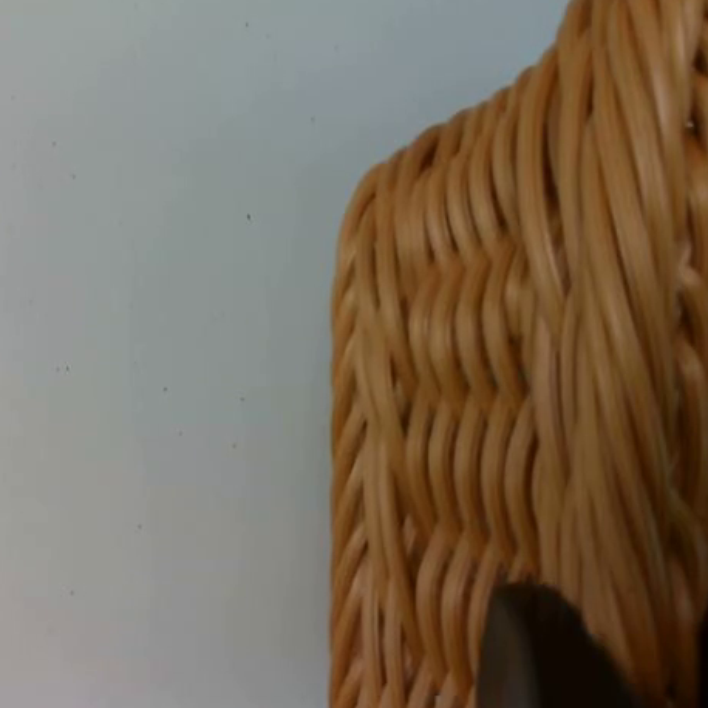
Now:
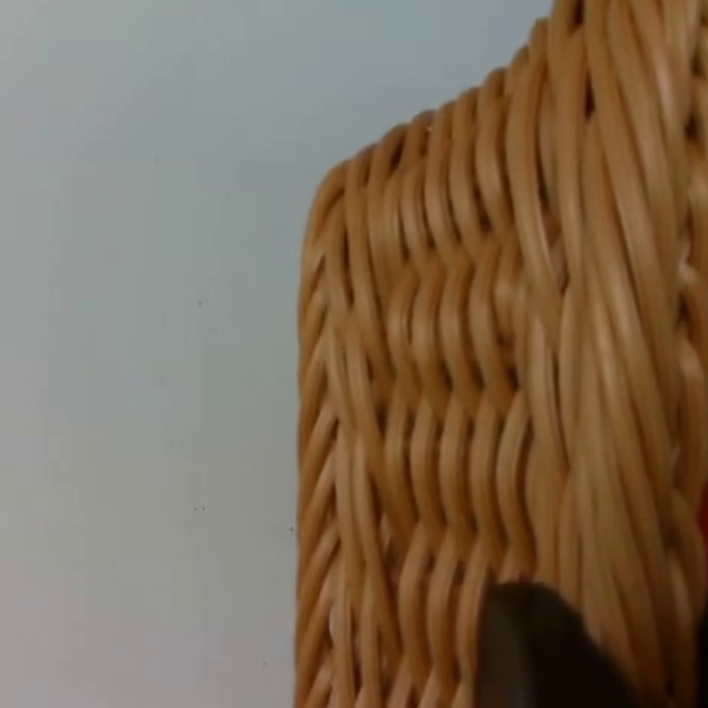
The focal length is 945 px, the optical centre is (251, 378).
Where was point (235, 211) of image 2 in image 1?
[86, 31]
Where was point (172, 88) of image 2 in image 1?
out of view
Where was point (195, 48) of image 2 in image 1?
out of view
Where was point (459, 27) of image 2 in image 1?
out of view
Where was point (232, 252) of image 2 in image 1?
[84, 78]
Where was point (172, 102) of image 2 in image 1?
out of view
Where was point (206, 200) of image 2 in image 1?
[51, 17]
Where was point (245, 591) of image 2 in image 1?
[111, 445]
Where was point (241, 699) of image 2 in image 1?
[111, 554]
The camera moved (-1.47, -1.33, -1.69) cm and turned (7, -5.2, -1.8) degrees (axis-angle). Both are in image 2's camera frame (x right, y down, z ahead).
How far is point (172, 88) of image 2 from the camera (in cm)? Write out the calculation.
Same point in image 1: out of view, so can't triangulate
Estimated depth ≈ 31.0 cm
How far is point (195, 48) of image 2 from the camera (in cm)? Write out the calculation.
Same point in image 1: out of view, so can't triangulate
Estimated depth ≈ 31.8 cm
